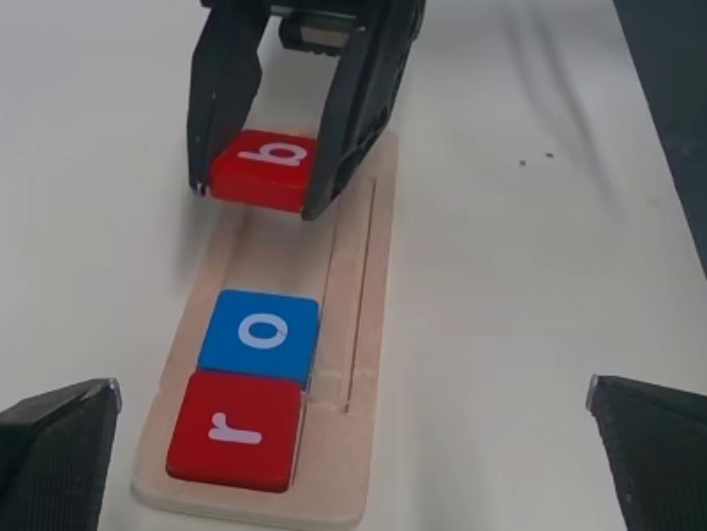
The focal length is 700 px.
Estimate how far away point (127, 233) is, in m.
0.241
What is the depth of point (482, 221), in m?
0.245
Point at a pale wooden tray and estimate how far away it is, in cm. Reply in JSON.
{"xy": [328, 260], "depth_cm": 22.8}
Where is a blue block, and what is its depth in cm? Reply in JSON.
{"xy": [261, 334], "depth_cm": 19.8}
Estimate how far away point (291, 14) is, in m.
0.229
